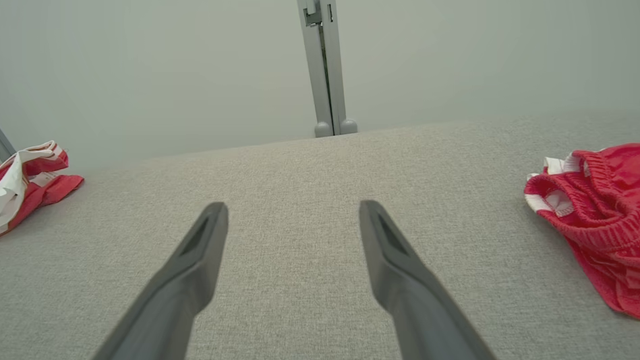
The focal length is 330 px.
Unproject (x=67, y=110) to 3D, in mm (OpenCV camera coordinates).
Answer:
(-709, -196, 856)

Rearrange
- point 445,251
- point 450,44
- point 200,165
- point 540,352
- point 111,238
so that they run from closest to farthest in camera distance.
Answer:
point 540,352 → point 445,251 → point 111,238 → point 200,165 → point 450,44

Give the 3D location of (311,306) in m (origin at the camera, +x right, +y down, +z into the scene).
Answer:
(-0.007, 0.099, 0.259)

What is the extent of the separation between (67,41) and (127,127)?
0.25 meters

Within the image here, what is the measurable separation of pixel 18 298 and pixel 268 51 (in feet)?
2.16

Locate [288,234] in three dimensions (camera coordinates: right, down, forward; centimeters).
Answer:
(-3.0, 5.4, 32.3)

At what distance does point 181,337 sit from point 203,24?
2.642 feet

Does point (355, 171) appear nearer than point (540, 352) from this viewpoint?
No

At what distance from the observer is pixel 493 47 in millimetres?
741

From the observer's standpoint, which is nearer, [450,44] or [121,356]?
[121,356]

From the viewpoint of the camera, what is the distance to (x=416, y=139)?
464 mm

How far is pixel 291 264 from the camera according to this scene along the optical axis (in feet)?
0.96

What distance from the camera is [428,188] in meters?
0.36

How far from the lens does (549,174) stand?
33.2 centimetres

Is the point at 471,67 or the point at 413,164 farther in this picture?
the point at 471,67

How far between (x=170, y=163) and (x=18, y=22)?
665 millimetres

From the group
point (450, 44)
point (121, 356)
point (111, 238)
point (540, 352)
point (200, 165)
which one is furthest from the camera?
point (450, 44)

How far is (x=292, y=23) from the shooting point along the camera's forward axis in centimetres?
73.4

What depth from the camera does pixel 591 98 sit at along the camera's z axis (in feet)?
2.58

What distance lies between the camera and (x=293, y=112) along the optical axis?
850 millimetres

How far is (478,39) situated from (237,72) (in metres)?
0.54

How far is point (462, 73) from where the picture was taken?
775 millimetres

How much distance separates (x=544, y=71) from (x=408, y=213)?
0.64m
